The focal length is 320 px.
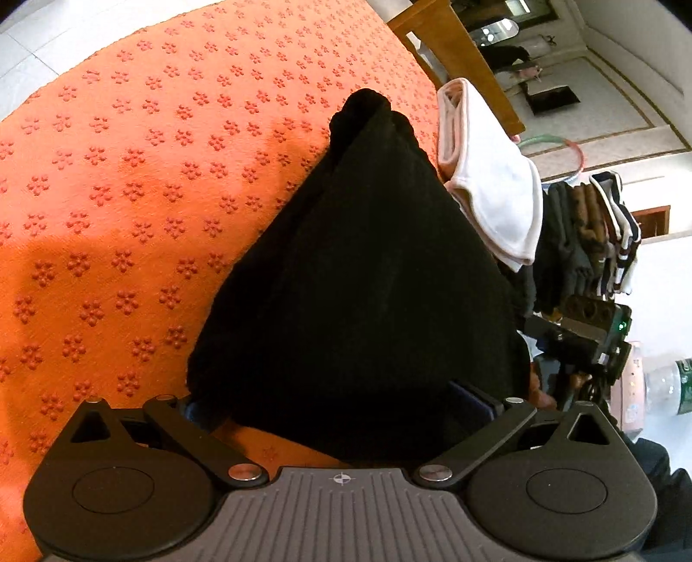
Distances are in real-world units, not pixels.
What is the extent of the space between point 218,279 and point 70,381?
0.090m

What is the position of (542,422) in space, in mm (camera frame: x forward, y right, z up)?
(74, 56, -34)

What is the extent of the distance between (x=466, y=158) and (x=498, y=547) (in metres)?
0.409

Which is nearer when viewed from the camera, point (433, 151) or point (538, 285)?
point (433, 151)

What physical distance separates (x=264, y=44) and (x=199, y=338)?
0.761 feet

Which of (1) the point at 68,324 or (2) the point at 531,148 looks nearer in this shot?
(1) the point at 68,324

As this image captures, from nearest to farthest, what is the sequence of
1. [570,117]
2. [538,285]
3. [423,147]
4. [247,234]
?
1. [247,234]
2. [423,147]
3. [538,285]
4. [570,117]

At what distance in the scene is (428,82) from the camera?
45.0 centimetres

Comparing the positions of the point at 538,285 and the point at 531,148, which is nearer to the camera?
the point at 538,285

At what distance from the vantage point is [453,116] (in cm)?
42.9

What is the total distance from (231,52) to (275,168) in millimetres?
103

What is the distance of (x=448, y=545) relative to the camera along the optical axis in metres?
0.038

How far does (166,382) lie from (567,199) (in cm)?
70.6

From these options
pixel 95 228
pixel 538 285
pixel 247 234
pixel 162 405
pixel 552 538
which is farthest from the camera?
pixel 538 285

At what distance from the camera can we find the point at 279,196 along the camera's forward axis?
19.5 cm

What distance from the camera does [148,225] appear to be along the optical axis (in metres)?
0.131

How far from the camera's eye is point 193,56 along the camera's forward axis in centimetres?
15.0

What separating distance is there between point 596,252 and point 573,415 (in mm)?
556

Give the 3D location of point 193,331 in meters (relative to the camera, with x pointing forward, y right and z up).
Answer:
(0.143, -0.071, -0.015)

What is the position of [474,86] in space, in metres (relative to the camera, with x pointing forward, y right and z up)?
(0.569, 0.298, 0.480)

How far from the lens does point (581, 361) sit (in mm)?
220

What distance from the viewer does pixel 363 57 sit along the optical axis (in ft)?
1.002

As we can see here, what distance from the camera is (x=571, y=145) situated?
7.699ft
